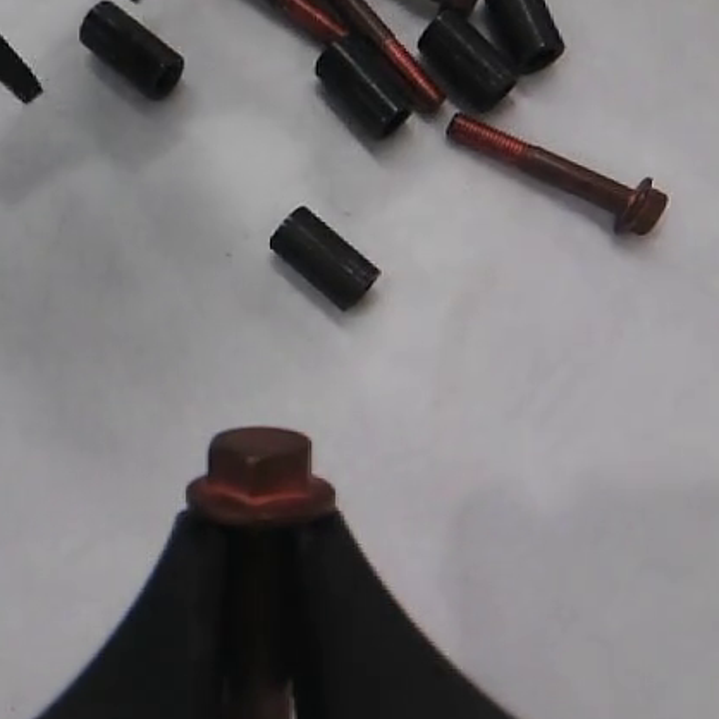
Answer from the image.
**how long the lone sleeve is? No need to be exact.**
0.04 m

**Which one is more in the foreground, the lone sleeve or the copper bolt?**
the copper bolt

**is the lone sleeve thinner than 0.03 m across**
yes

